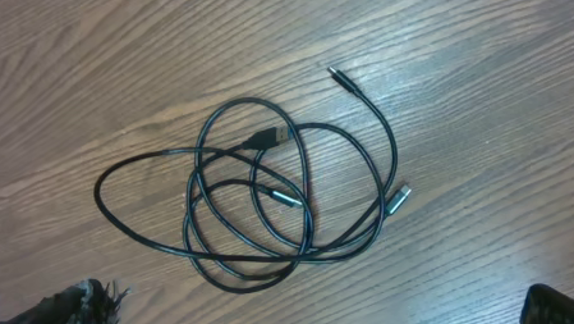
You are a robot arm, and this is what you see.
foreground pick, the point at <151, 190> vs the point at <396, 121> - the point at <396, 121>
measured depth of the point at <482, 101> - 34.2 cm
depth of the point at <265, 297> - 40.7 cm
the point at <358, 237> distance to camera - 37.5 cm
